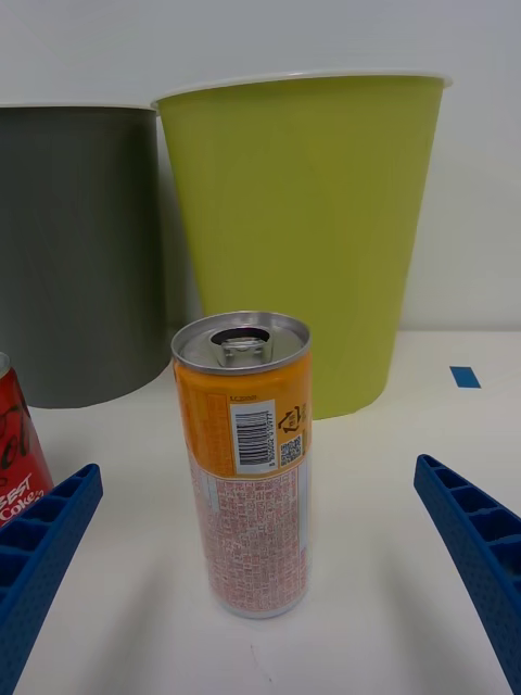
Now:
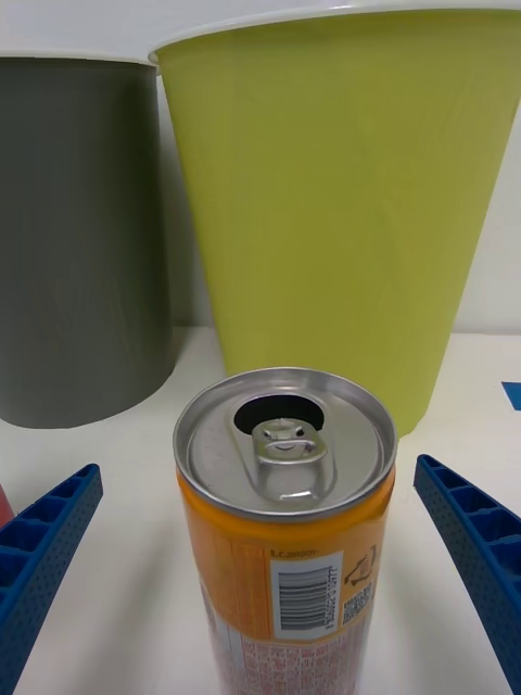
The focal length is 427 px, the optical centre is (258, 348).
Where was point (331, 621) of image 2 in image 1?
[272, 459]
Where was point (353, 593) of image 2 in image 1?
[286, 439]
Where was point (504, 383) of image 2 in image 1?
[451, 368]
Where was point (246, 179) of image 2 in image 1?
[226, 195]
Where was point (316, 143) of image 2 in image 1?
[275, 168]
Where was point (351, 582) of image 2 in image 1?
[283, 429]
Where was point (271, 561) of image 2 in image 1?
[231, 405]
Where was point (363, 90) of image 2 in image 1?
[306, 131]
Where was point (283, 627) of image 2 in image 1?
[241, 462]
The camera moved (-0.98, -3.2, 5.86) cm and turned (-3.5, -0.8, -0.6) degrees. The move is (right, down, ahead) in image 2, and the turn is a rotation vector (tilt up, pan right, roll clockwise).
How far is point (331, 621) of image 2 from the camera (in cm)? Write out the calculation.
Same point in image 1: (272, 459)
Lens distortion: small
Without the rotation = (272, 459) rotated by (3.5, 0.8, 0.6) degrees = (277, 432)
Shift in y = 432 − 621 = -189 px
Pixels from centre = 432 − 348 = 84 px
Depth = (focal length × move down − pixels from centre × move ahead) ÷ shift = (427 × (-3.2) − 84 × 5.86) ÷ (-189) = (-1366.4 − 492.24) ÷ (-189) = -1858.64 ÷ (-189) = 9.8 cm
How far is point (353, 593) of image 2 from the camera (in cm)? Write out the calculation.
Same point in image 1: (286, 439)
Lens distortion: small
Without the rotation = (286, 439) rotated by (3.5, 0.8, 0.6) degrees = (291, 412)
Shift in y = 412 − 593 = -181 px
Pixels from centre = 412 − 348 = 64 px
Depth = (focal length × move down − pixels from centre × move ahead) ÷ shift = (427 × (-3.2) − 64 × 5.86) ÷ (-181) = (-1366.4 − 375.04) ÷ (-181) = -1741.44 ÷ (-181) = 9.6 cm
